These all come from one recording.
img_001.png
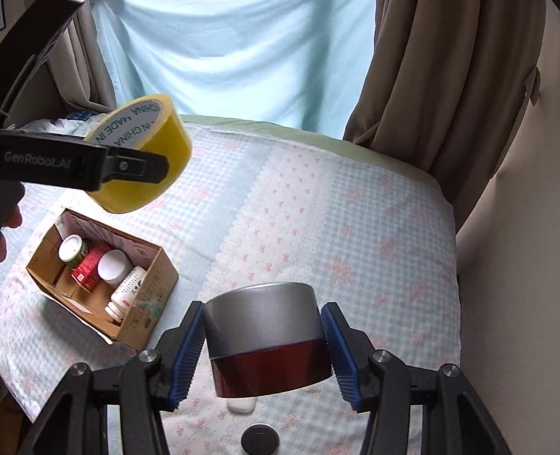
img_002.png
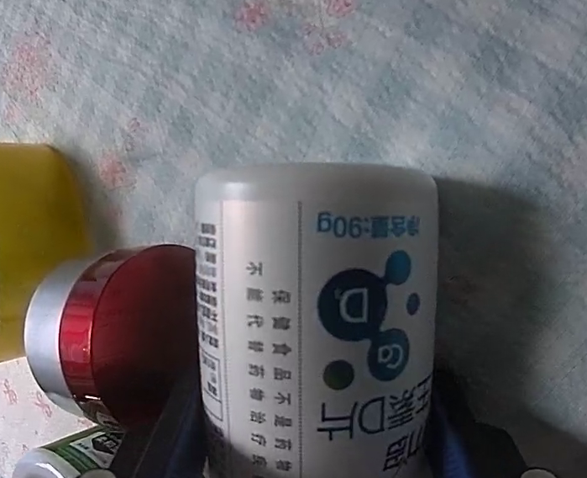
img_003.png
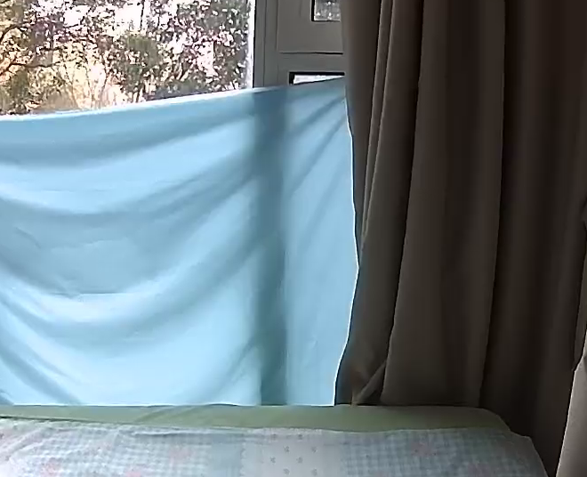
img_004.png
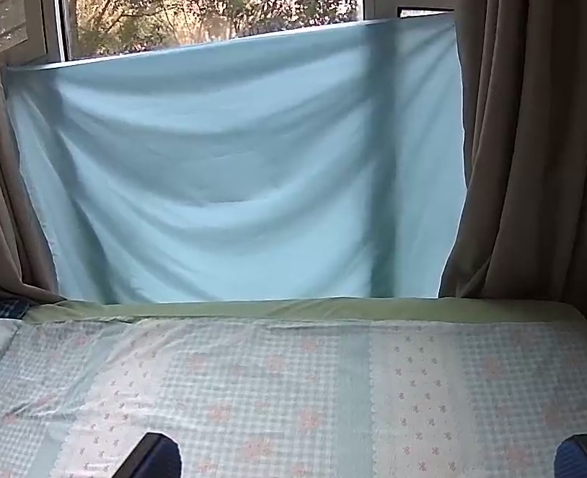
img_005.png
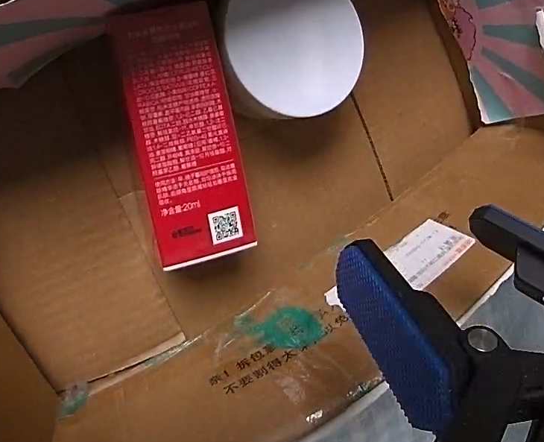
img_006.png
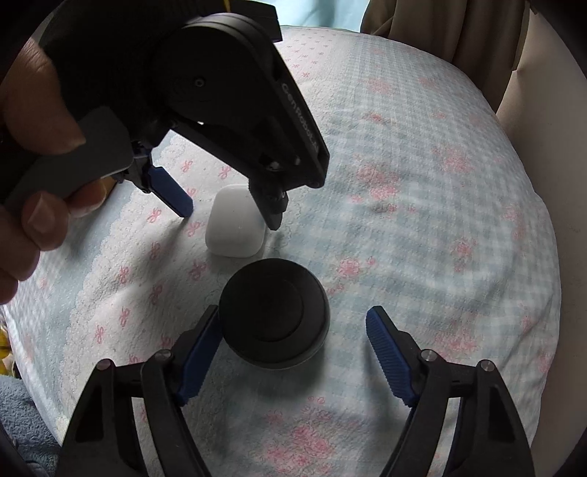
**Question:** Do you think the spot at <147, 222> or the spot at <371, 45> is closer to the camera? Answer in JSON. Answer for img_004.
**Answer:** {"result": "spot at <371, 45>"}

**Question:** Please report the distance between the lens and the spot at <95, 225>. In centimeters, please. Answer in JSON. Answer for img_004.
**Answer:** {"result_cm": 127.1}

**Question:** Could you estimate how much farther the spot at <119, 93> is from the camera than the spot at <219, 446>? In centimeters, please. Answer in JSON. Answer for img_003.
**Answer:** {"result_cm": 26.9}

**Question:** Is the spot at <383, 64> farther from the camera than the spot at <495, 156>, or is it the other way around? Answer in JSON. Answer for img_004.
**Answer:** {"result": "spot at <383, 64>"}

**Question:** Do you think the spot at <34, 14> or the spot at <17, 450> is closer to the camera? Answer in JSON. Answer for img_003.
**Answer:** {"result": "spot at <17, 450>"}

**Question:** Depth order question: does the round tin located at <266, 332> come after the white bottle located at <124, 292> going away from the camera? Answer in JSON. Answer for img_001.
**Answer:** {"result": false}

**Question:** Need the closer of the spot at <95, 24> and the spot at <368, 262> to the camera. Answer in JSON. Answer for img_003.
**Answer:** {"result": "spot at <368, 262>"}

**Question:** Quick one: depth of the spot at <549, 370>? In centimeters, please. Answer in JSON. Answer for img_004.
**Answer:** {"result_cm": 71.1}

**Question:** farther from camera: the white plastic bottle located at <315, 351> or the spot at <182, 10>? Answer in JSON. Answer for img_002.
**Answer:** {"result": "spot at <182, 10>"}

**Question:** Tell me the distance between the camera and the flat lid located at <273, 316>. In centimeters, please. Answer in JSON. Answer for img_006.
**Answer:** {"result_cm": 9.4}

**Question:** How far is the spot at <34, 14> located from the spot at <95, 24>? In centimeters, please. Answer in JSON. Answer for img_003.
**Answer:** {"result_cm": 17.8}

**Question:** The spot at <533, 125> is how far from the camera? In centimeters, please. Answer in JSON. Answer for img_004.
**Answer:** {"result_cm": 74.3}

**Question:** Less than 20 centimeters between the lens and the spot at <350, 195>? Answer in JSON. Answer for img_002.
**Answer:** {"result": true}

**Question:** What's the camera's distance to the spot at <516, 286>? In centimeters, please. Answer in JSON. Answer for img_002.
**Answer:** {"result_cm": 9.6}

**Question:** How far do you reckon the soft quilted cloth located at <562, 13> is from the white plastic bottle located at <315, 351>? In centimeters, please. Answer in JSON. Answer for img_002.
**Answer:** {"result_cm": 8.1}

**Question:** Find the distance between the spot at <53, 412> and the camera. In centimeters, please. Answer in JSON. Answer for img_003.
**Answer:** {"result_cm": 102.7}

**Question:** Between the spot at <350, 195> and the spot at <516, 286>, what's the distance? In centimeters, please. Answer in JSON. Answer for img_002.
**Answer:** {"result_cm": 4.2}

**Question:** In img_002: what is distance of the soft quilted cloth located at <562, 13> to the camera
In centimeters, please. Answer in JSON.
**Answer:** {"result_cm": 8.6}

